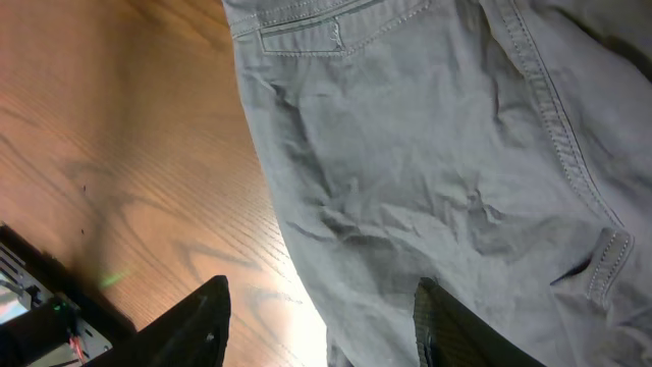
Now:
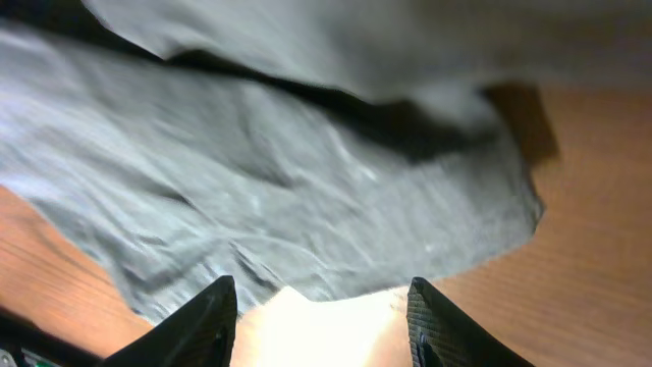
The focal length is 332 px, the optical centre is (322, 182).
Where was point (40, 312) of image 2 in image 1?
[148, 318]
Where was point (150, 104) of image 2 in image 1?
[335, 205]
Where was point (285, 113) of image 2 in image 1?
[429, 236]
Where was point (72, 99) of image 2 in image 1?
[279, 186]
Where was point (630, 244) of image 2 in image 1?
out of view
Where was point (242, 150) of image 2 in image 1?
[391, 249]
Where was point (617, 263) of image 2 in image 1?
out of view
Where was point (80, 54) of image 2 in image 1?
[299, 164]
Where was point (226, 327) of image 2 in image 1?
on the gripper
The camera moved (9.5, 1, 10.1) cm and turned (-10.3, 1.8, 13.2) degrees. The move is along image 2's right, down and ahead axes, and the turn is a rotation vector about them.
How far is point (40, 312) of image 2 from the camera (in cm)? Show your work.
In image 1: (148, 318)
Lens distortion: small
Corrected for the turn = (148, 318) rotated by (10.3, -1.8, -13.2) degrees = (174, 289)
Parallax in x = 174 - 40 = 134 px
Pixels from centre = 174 - 322 = -148 px
Depth = (focal length * move right - pixels from centre * move ahead) / parallax = (332 * 9.5 - (-148) * 10.1) / 134 = (3154 - (-1494.8)) / 134 = 4648.8 / 134 = 34.7 cm
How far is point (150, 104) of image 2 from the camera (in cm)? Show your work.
In image 1: (335, 205)
Lens distortion: small
Corrected for the turn = (335, 205) rotated by (10.3, -1.8, -13.2) degrees = (323, 143)
Parallax in x = 323 - 150 = 173 px
Pixels from centre = 323 - 322 = 1 px
Depth = (focal length * move right - pixels from centre * move ahead) / parallax = (332 * 9.5 - 1 * 10.1) / 173 = (3154 - 10.1) / 173 = 3143.9 / 173 = 18.2 cm
